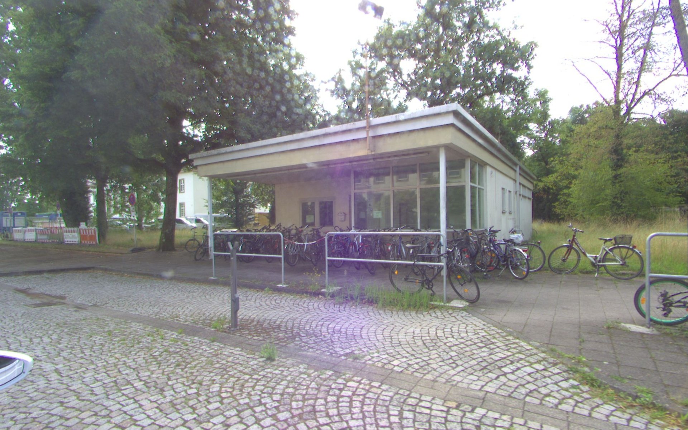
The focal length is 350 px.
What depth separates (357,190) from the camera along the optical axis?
38.9 feet

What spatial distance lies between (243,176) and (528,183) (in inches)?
624

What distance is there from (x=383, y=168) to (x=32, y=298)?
9.90 meters

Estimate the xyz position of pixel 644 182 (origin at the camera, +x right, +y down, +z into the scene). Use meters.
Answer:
(17.99, -2.27, 21.09)

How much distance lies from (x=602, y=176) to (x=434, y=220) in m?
19.1

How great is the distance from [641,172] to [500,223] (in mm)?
15460

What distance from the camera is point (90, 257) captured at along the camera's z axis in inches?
640

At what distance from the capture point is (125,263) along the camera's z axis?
41.6 ft

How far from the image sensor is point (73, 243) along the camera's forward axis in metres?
23.8

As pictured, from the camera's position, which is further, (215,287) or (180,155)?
(180,155)

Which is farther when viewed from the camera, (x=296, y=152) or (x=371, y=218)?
(x=371, y=218)

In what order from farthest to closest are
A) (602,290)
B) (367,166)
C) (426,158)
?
1. (367,166)
2. (426,158)
3. (602,290)

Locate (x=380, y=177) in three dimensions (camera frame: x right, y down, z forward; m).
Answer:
(1.36, -1.61, 13.49)

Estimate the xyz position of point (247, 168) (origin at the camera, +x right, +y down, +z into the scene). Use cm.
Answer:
(-324, -171, 1170)

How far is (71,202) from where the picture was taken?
30711 millimetres

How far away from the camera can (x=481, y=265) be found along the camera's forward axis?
805 centimetres

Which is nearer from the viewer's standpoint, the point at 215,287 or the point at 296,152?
the point at 215,287

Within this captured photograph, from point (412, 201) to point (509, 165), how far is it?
4179mm

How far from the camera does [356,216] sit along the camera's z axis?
11.8m

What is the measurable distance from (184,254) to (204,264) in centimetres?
391

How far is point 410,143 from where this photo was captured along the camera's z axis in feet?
28.1

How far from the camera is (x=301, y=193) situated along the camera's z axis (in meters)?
15.7

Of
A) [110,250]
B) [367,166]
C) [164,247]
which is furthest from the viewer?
[110,250]
